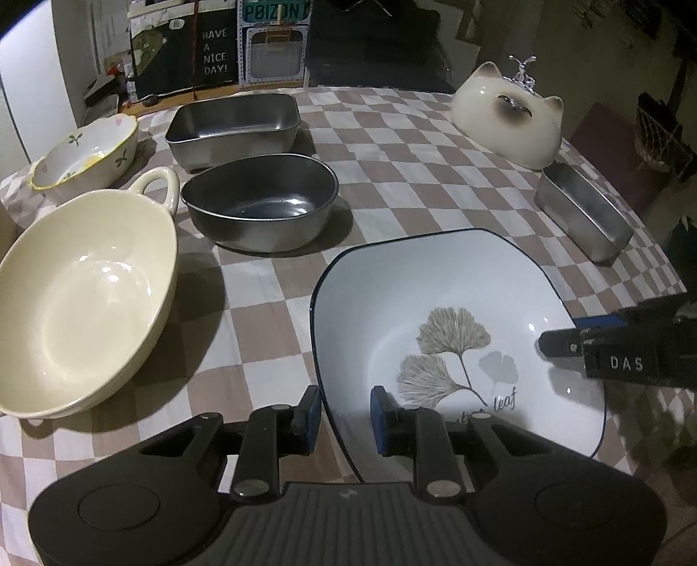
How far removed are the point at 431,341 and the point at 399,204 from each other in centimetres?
14.4

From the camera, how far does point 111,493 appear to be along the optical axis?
0.05 meters

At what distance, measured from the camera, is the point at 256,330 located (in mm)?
207

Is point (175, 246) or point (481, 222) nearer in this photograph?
point (175, 246)

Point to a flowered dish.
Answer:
(87, 152)

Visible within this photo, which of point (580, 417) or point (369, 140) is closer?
point (580, 417)

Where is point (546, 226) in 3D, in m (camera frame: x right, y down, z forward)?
(0.231, -0.107, 0.318)

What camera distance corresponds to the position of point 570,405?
0.580 ft

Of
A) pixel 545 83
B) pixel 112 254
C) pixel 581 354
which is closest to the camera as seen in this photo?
pixel 581 354

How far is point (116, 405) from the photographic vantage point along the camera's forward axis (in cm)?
16.5

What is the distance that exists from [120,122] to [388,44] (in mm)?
1816

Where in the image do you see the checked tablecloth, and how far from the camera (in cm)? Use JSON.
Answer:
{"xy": [392, 143], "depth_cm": 34.9}

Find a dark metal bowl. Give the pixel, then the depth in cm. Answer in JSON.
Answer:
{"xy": [262, 202], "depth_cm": 26.1}

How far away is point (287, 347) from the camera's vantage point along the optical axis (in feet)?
0.67

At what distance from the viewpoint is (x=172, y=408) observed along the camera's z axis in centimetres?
17.3

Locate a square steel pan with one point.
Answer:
(235, 128)

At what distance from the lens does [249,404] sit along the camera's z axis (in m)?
0.18

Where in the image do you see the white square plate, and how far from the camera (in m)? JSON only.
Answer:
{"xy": [458, 331], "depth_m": 0.220}

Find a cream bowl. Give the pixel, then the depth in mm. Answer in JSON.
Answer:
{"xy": [83, 296], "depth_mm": 198}

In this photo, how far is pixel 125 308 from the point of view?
20.0cm

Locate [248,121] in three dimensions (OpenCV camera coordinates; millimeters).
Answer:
(-117, -232, 319)

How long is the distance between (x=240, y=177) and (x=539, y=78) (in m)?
3.00

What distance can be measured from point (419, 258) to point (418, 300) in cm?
2.8
